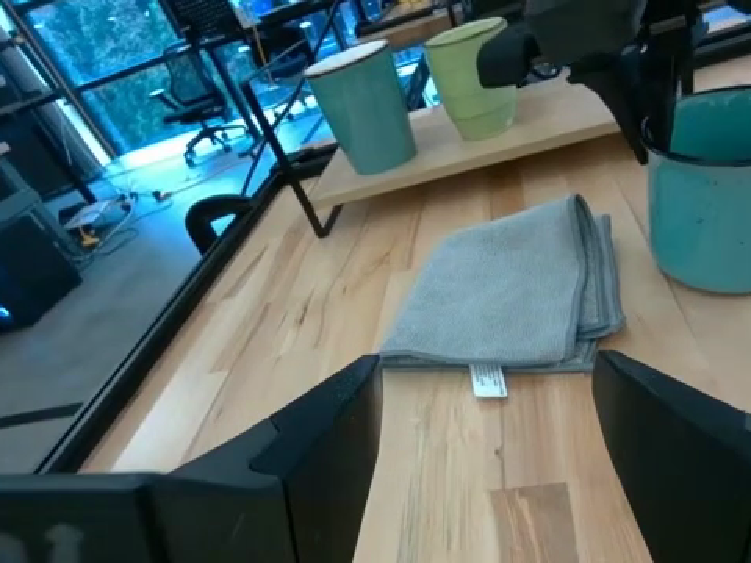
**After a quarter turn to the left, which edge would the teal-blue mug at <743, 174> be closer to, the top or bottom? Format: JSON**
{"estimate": "top"}

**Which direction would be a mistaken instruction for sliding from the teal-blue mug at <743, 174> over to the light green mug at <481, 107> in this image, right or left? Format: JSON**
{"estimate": "right"}

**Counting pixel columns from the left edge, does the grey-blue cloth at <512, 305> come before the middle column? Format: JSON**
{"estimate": "no"}

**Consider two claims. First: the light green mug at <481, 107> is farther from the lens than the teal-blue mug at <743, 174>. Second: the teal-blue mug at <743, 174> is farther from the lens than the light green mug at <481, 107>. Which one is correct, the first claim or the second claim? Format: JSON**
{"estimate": "the first claim"}

